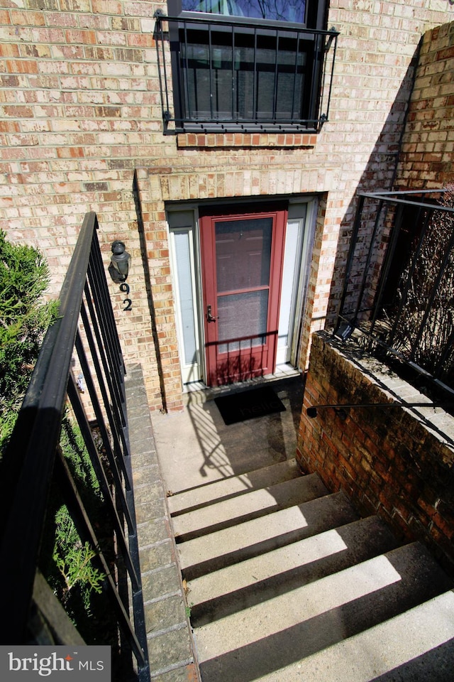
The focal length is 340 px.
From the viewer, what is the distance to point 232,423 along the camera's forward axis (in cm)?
406

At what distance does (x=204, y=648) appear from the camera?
1.67 metres

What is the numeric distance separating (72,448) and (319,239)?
3181 millimetres

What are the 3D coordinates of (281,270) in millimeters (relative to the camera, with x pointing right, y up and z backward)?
(645, 829, -4047)

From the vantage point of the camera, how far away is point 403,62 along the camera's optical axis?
3312mm

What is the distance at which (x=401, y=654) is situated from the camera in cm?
149

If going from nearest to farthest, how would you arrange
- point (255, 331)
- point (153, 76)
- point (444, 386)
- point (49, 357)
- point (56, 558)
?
point (49, 357)
point (56, 558)
point (444, 386)
point (153, 76)
point (255, 331)

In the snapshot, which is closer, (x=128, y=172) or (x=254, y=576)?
(x=254, y=576)

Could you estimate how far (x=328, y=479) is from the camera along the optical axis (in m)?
2.87

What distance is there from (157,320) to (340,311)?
1850 mm

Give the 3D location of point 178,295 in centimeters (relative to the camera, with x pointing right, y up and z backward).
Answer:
(-54, 50, -381)

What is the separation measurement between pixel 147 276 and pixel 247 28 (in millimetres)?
2260

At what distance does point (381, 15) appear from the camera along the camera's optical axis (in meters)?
3.08

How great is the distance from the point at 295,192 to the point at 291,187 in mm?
62

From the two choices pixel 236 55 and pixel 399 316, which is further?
pixel 236 55

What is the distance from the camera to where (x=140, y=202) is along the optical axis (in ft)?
9.89

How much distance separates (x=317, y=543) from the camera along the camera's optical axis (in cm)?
221

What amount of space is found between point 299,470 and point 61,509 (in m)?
2.40

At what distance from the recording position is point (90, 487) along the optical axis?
1875 millimetres

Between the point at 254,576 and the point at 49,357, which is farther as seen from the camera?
the point at 254,576

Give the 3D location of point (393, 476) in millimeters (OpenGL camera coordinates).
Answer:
(1018, -827, -2109)

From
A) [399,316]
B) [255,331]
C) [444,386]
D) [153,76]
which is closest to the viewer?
[444,386]

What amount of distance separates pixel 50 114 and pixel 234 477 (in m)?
3.43
